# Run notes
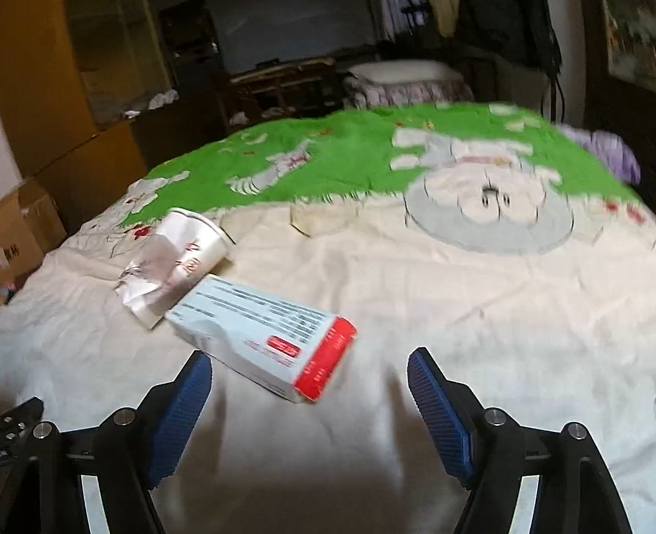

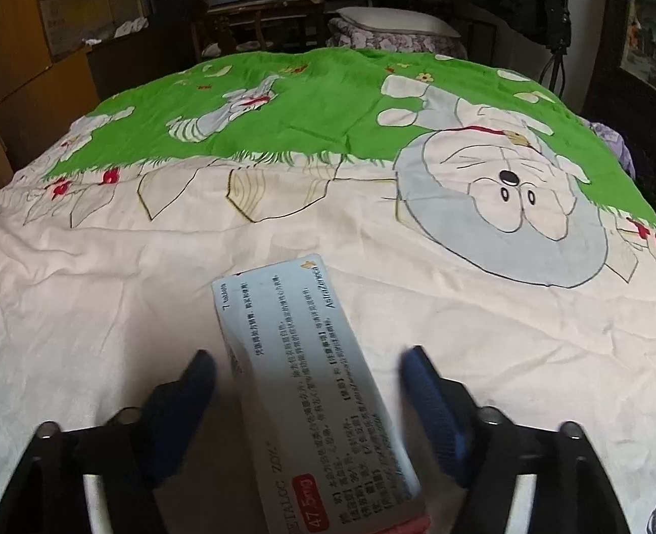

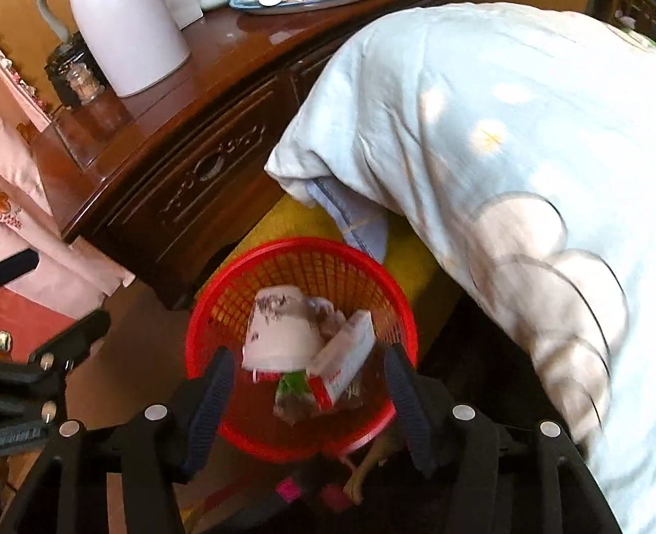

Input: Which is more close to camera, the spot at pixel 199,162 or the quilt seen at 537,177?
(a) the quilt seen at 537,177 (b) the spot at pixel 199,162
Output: (a)
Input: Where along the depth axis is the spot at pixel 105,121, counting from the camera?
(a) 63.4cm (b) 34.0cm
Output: (b)
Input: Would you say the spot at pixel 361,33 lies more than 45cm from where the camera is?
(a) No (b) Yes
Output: (a)
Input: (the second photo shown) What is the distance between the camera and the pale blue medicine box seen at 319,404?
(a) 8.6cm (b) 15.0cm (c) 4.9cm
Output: (a)
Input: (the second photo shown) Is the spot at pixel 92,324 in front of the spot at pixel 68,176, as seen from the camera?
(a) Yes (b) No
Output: (a)
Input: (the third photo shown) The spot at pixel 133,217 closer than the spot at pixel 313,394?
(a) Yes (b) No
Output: (b)
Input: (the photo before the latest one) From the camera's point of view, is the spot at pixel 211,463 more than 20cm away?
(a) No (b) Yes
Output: (a)
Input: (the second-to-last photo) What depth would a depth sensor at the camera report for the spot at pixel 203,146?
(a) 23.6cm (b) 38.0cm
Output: (a)
